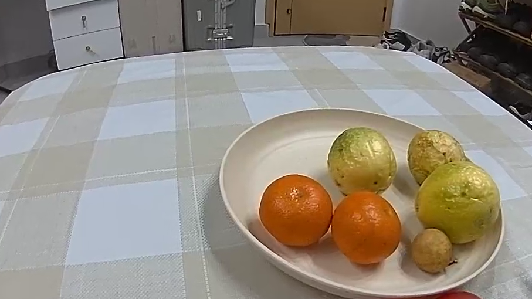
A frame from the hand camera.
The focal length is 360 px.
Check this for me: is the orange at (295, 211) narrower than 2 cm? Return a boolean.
false
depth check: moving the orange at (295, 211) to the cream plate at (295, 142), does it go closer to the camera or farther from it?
farther
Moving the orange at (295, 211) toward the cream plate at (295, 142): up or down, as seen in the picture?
up
